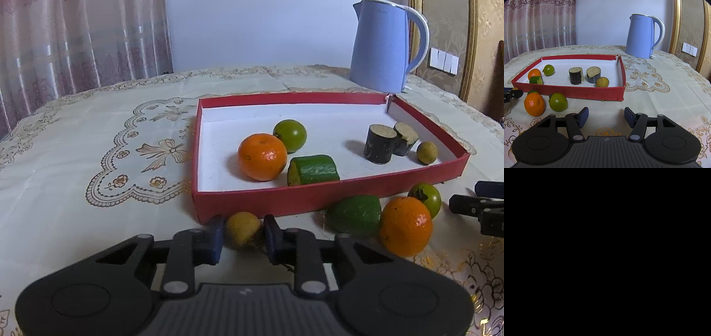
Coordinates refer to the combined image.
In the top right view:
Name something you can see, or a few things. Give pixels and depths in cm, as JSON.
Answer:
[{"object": "loose orange", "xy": [534, 103], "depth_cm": 12.9}]

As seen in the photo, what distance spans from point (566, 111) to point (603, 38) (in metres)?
1.161

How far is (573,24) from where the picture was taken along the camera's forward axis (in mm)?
1123

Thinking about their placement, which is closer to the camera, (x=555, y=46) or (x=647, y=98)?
(x=647, y=98)

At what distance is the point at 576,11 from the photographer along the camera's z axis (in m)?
1.017

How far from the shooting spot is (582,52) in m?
0.483

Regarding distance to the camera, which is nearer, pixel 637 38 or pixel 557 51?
pixel 637 38

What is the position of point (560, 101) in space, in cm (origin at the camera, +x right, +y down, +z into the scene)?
(-7.9, 2.6, 15.2)

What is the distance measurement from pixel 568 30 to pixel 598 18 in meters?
0.461

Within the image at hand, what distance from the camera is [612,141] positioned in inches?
2.10

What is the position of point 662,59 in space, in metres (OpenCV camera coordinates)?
(0.328, -0.157, 0.481)

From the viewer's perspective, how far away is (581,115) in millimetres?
95

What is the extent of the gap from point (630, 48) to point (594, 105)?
0.394 m

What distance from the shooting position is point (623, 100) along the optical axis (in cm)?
19.2

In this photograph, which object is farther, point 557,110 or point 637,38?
point 637,38

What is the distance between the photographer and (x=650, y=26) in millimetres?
368

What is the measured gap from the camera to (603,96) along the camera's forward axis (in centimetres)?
18.2

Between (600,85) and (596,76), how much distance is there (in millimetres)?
30
